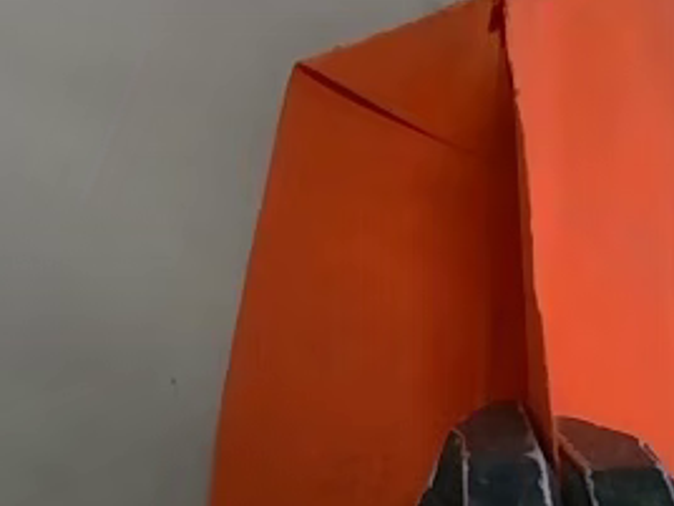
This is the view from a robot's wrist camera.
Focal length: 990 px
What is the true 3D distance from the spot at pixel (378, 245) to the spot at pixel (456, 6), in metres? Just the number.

0.03

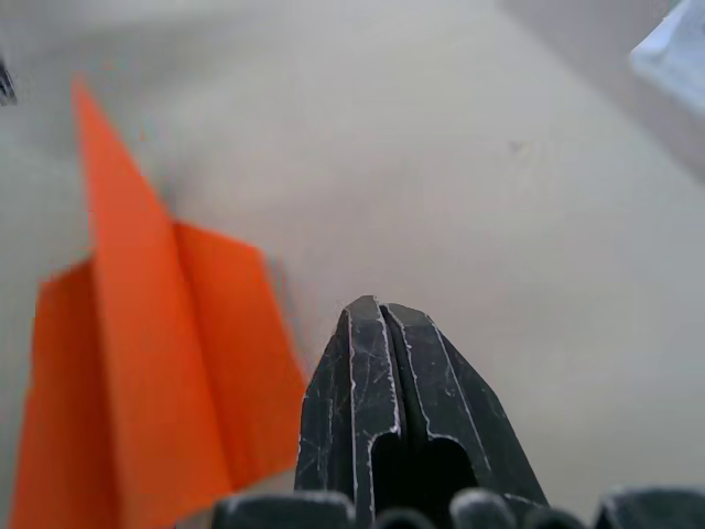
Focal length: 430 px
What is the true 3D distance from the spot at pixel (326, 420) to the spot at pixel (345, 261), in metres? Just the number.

0.07

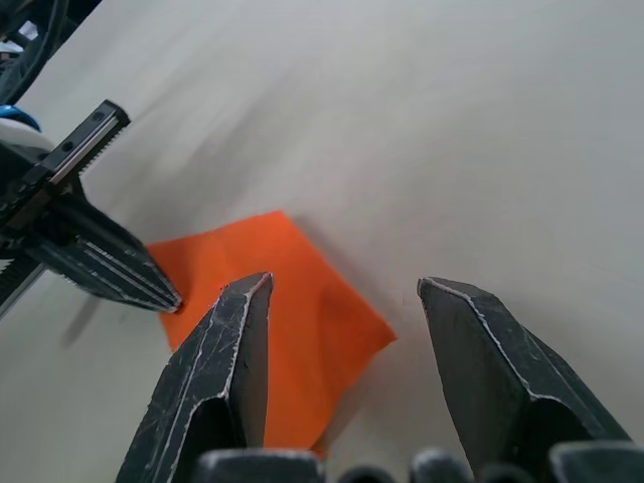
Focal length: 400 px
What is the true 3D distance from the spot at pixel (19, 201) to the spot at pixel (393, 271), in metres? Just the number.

0.14

